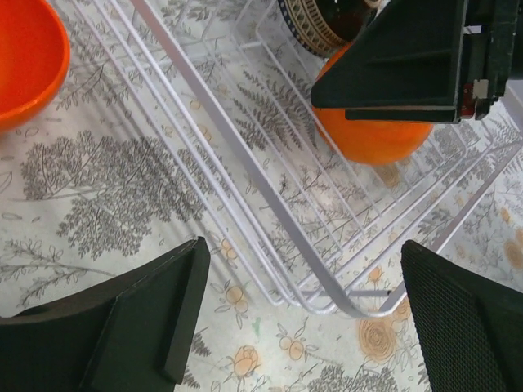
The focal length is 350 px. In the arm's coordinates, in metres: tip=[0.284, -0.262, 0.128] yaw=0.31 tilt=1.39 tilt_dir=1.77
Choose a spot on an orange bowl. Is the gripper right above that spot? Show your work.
Orange bowl: pixel (13, 36)
Where the gripper would land: (294, 248)
Gap right in the image ≈ -0.147 m
Gap up in the image ≈ 0.124 m
Image right, in the arm's axes = (cos(yaw), sin(yaw)) = (cos(0.31), sin(0.31)) = (0.952, 0.305)
Image up, in the arm's axes = (-sin(yaw), cos(yaw)) = (-0.305, 0.952)
Move = gap right × image right + gap up × image up = -0.147 × (0.952, 0.305) + 0.124 × (-0.305, 0.952) = (-0.178, 0.073) m
Goal = tip + move = (0.284, -0.262) + (-0.178, 0.073) = (0.106, -0.189) m
Distance to move = √((-0.178)² + 0.073²) = 0.192 m
Lined up (within 0.02 m)? 0.192 ≥ 0.02, so no
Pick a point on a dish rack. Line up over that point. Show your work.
Dish rack: pixel (309, 216)
Where the gripper would land: (294, 248)
Gap right in the image ≈ 0.072 m
Gap up in the image ≈ 0.077 m
Image right, in the arm's axes = (cos(yaw), sin(yaw)) = (cos(0.31), sin(0.31)) = (0.952, 0.305)
Image up, in the arm's axes = (-sin(yaw), cos(yaw)) = (-0.305, 0.952)
Move = gap right × image right + gap up × image up = 0.072 × (0.952, 0.305) + 0.077 × (-0.305, 0.952) = (0.045, 0.095) m
Goal = tip + move = (0.284, -0.262) + (0.045, 0.095) = (0.329, -0.167) m
Distance to move = √(0.045² + 0.095²) = 0.105 m
Already lined up (within 0.02 m)? 0.105 ≥ 0.02, so no
